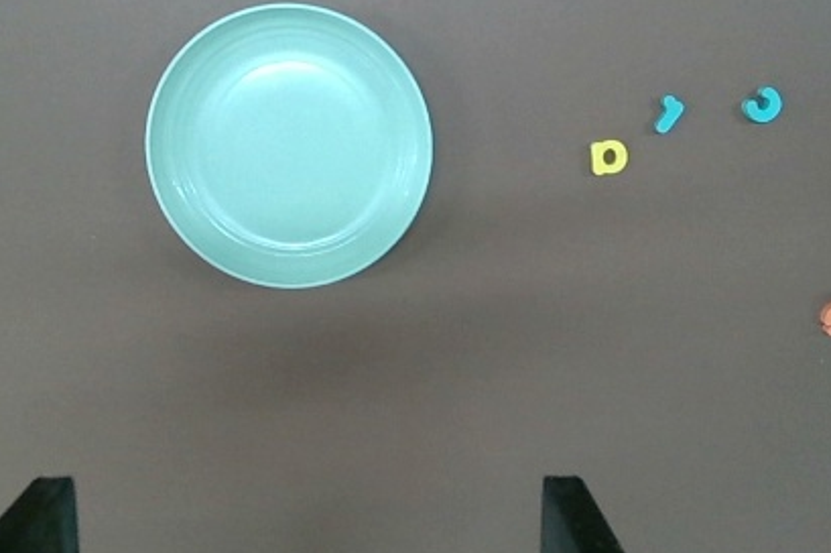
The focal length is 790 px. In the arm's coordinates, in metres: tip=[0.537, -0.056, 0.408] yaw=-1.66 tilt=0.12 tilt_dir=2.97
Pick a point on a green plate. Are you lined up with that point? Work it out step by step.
Green plate: pixel (289, 145)
Going straight down, the gripper lands at: (352, 165)
Offset right in the picture ~ -0.045 m
Offset up in the picture ~ 0.015 m
Picture right, in the arm's axes = (cos(yaw), sin(yaw)) = (cos(-1.66), sin(-1.66)) = (-0.089, -0.996)
Picture up, in the arm's axes = (-sin(yaw), cos(yaw)) = (0.996, -0.089)
Move = offset right * picture right + offset up * picture up = -0.045 * (-0.089, -0.996) + 0.015 * (0.996, -0.089) = (0.019, 0.043) m
New position = tip + move = (0.537, -0.056) + (0.019, 0.043) = (0.556, -0.013) m
Length of the move = sqrt(0.019**2 + 0.043**2) = 0.047 m
Lined up (within 0.02 m)? 0.047 >= 0.02, so no
